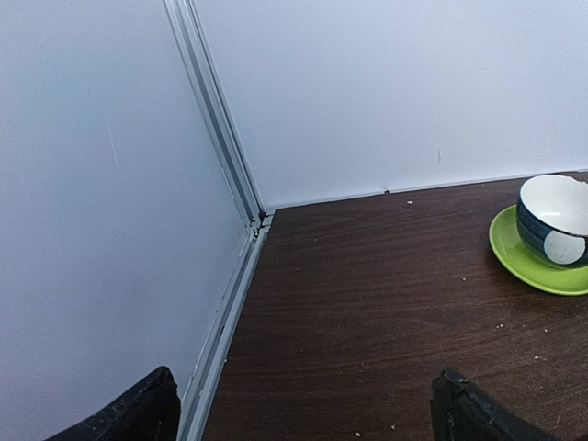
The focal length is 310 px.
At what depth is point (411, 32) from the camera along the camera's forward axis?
340mm

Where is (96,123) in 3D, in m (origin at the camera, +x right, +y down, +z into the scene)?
(-0.173, -0.089, 0.210)

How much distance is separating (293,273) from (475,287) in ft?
0.650

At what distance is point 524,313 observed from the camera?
0.730 ft

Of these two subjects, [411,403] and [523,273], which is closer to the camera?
[411,403]

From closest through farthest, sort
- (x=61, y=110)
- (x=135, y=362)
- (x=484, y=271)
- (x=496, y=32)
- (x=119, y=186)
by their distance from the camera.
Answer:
(x=61, y=110) → (x=135, y=362) → (x=119, y=186) → (x=484, y=271) → (x=496, y=32)

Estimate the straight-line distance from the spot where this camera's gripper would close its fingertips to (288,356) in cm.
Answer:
17.8

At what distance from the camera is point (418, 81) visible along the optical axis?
1.235 ft

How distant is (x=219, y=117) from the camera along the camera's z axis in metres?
0.420

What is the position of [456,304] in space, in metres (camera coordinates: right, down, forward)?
(0.143, 0.069, 0.256)

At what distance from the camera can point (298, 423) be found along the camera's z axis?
0.204 meters

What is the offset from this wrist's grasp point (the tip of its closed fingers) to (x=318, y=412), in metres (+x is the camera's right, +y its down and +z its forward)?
(0.012, 0.087, 0.116)

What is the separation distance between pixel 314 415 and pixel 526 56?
1.707 ft

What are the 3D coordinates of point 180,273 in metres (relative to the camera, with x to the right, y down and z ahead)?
(-0.127, 0.045, 0.305)

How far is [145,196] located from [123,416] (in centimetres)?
24.6

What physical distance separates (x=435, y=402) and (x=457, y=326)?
17.5 centimetres

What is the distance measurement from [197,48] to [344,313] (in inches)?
15.31

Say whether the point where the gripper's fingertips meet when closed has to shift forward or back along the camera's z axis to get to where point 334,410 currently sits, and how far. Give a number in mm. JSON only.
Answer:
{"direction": "forward", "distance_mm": 114}

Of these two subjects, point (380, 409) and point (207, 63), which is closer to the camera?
point (380, 409)

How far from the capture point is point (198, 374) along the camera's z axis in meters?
0.269

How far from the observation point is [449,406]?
3.05 inches

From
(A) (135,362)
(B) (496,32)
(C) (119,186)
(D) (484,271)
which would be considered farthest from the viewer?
(B) (496,32)

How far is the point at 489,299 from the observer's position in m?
0.248

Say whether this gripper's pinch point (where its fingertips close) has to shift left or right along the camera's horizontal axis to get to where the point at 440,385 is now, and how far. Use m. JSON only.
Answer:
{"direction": "right", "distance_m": 0.045}

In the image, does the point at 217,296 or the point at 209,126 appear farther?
the point at 209,126

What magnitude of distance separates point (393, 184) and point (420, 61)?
0.193 meters

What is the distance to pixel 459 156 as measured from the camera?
0.426 metres
